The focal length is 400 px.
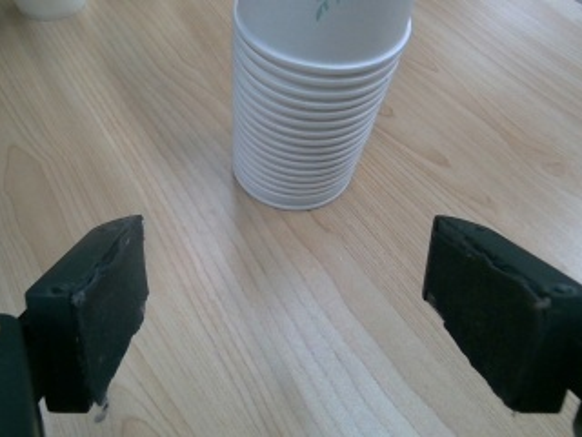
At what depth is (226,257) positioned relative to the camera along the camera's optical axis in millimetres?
204

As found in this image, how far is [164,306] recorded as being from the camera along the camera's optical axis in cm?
18.6

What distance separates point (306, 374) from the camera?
17.9 cm

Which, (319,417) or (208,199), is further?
(208,199)

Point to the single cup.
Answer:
(51,6)

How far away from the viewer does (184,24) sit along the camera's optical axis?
0.302 metres

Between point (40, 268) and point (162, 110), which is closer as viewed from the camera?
point (40, 268)

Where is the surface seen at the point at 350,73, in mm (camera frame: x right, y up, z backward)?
(21, 54, -149)

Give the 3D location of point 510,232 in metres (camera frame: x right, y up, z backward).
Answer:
(0.123, -0.008, -0.235)

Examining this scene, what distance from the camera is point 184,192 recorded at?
22.1 centimetres

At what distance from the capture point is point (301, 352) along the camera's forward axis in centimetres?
18.4

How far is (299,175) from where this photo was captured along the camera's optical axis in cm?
19.8

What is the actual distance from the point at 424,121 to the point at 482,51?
0.101 meters

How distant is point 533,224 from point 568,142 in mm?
80

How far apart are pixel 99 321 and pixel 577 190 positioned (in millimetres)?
285

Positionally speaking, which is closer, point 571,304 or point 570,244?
point 571,304

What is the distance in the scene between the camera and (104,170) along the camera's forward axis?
22.2cm

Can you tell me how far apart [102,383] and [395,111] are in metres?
0.254
